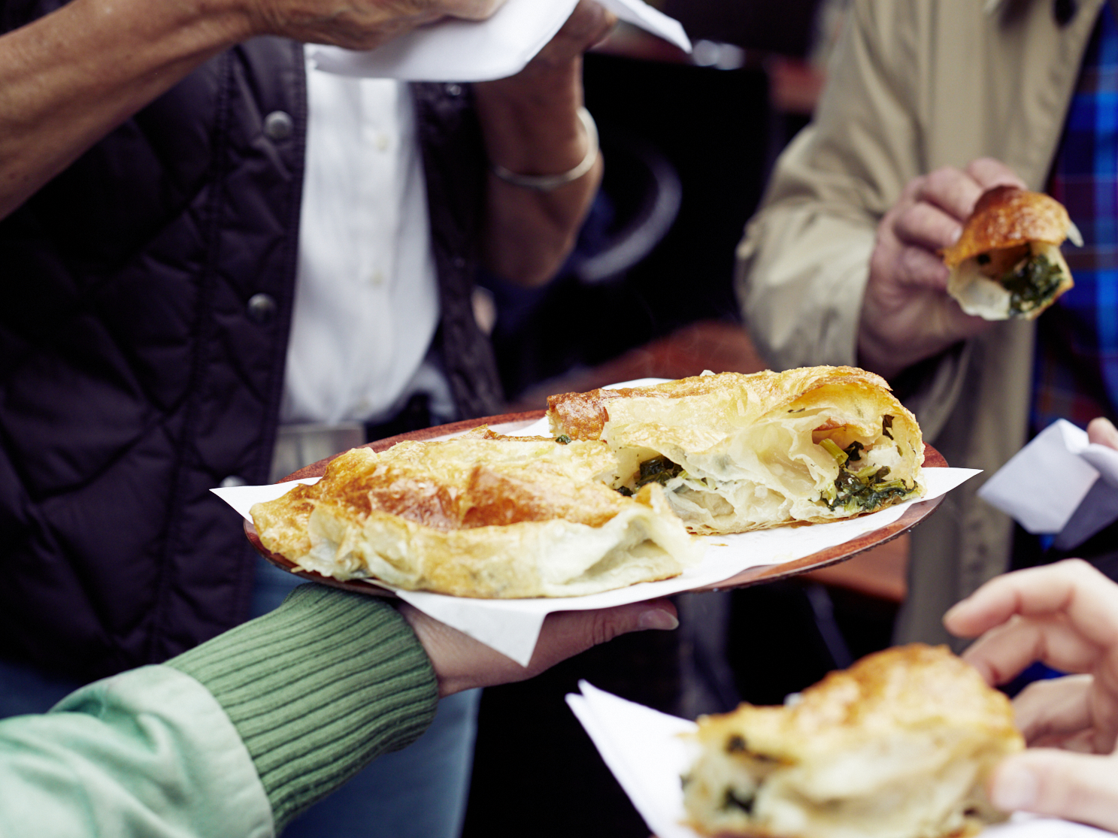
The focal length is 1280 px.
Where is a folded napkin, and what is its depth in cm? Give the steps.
Position in the image: (498, 34)
Opposite edges: (317, 68), (648, 4)
Apparent size = √((648 − 317)² + (68 − 4)²) = 337 px
Physical size ≈ 18.0 cm
Depth = focal length × physical size / apparent size = 1280 × 18.0 / 337 = 68.4 cm
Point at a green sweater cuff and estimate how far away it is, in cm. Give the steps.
Position in the image: (316, 690)
Opposite edges: (222, 708), (430, 666)
Apparent size = √((430 − 222)² + (708 − 666)²) = 212 px
Physical size ≈ 8.7 cm
Depth = focal length × physical size / apparent size = 1280 × 8.7 / 212 = 52.5 cm
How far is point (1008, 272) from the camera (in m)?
0.76
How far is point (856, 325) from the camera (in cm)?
85.8
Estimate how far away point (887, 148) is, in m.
0.94
